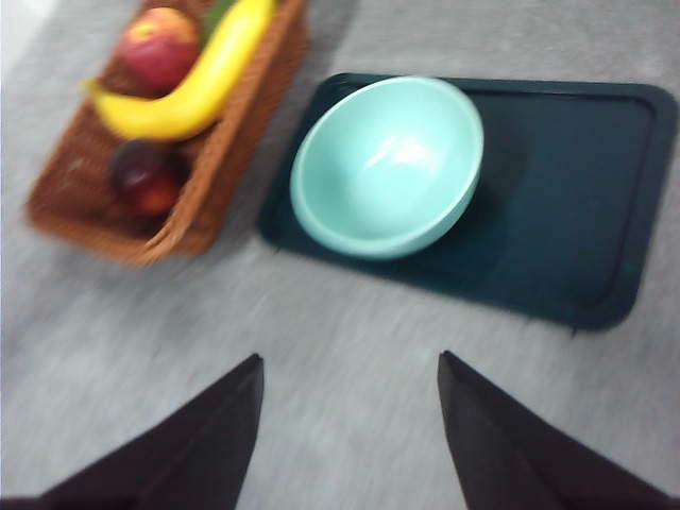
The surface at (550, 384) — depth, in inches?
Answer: 10.5 in.
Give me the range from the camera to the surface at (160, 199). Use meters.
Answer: 0.389 m.
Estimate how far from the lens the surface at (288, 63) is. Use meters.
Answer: 0.425 m.
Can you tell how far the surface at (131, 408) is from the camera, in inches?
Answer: 14.6 in.
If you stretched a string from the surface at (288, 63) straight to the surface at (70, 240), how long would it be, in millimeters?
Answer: 235 mm.
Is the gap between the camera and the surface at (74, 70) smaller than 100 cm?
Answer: Yep.
